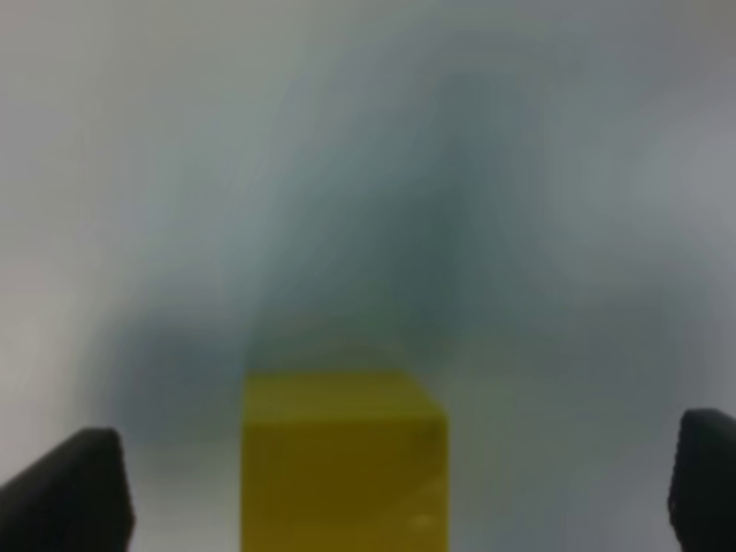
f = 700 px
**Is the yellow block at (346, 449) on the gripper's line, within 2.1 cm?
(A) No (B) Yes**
(B) Yes

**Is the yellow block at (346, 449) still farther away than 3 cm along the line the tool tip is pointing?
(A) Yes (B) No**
(B) No

